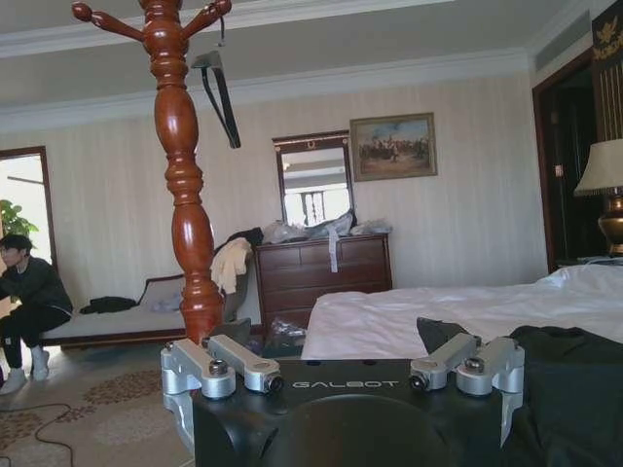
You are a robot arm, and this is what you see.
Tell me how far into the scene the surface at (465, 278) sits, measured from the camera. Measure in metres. 3.776 metres
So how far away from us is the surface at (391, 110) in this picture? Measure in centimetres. 378.5 centimetres
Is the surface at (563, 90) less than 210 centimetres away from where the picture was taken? No
